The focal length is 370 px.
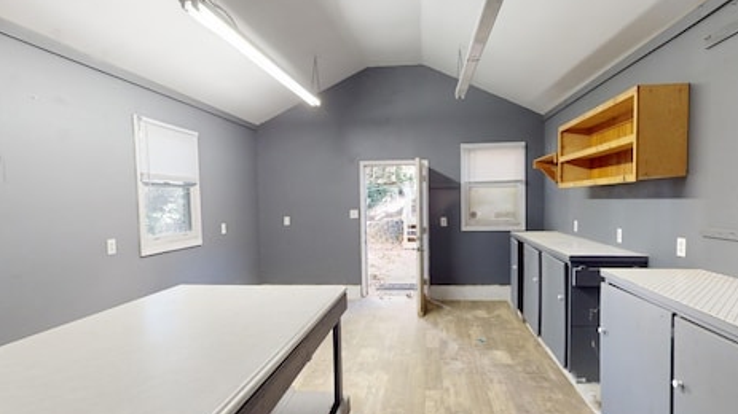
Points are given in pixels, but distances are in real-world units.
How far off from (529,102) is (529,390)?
3.52 meters

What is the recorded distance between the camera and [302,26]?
11.8 feet

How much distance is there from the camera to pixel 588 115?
2.81 meters

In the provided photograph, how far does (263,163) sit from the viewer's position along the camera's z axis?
5.59m

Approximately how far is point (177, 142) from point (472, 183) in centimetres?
365

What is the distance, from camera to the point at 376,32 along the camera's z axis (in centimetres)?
416

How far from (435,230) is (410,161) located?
3.42 ft

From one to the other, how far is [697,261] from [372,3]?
3270 mm

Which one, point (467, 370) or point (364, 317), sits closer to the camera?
point (467, 370)

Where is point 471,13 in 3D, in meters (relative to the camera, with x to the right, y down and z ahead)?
(0.90, -1.67, 3.17)

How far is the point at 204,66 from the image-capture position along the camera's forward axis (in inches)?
144

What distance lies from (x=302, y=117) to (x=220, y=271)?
2397mm

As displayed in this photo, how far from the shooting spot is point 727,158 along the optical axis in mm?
1812

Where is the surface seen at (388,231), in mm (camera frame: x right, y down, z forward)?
(484, 572, 8454)

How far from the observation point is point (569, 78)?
139 inches

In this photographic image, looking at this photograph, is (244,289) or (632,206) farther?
(632,206)

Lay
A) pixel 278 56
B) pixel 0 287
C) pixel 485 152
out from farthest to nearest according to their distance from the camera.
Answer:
pixel 485 152 > pixel 278 56 > pixel 0 287

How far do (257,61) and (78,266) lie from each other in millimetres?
1961

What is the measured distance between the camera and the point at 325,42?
4.09 meters

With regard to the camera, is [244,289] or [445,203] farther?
[445,203]

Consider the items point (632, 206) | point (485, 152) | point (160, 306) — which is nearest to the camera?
point (160, 306)

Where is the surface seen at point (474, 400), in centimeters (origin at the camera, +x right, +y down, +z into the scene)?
(76, 138, 256)

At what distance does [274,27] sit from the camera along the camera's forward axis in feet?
11.3
